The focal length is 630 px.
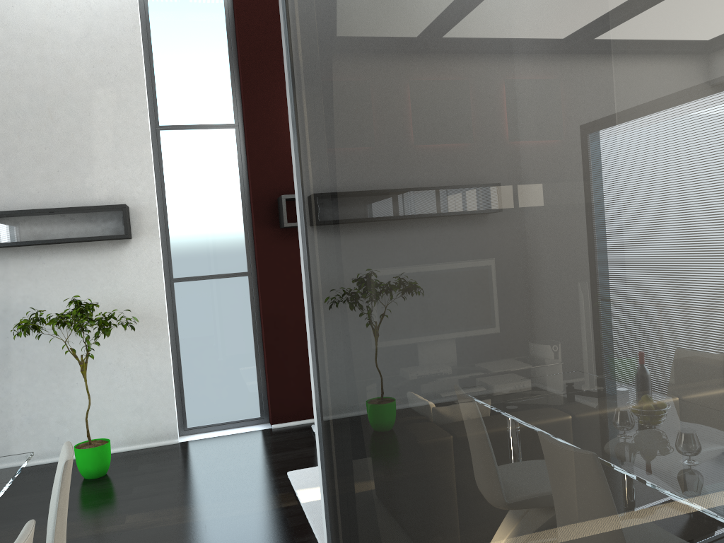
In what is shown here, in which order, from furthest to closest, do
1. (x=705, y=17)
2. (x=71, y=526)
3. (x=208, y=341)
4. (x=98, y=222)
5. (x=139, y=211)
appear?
1. (x=208, y=341)
2. (x=139, y=211)
3. (x=98, y=222)
4. (x=71, y=526)
5. (x=705, y=17)

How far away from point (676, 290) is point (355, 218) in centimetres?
92

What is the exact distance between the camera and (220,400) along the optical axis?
6341mm

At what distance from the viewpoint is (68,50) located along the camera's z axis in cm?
572

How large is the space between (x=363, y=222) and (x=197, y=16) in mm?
5732

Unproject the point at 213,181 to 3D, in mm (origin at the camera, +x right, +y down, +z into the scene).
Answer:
(-1485, -904, 6287)

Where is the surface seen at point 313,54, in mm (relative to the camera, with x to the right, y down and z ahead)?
(-123, -553, 1599)

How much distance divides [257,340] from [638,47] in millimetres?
6125

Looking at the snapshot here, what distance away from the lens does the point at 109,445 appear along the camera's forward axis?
5.24m

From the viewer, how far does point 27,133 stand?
5.64m

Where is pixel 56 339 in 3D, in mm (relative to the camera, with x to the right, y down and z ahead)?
(-2793, 617, 5727)

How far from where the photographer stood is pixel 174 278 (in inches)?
244

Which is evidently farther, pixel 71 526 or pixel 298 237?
pixel 298 237

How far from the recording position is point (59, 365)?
18.8ft

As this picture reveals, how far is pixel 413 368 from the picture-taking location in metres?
1.07

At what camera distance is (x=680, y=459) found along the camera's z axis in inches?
19.1

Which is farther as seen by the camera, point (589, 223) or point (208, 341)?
point (208, 341)

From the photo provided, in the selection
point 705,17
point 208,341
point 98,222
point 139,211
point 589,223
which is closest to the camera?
point 705,17

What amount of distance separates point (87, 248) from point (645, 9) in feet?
19.6

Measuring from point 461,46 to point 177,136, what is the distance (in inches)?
230

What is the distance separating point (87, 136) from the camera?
5.77m

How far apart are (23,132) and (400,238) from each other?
564cm

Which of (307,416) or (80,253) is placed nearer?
(80,253)
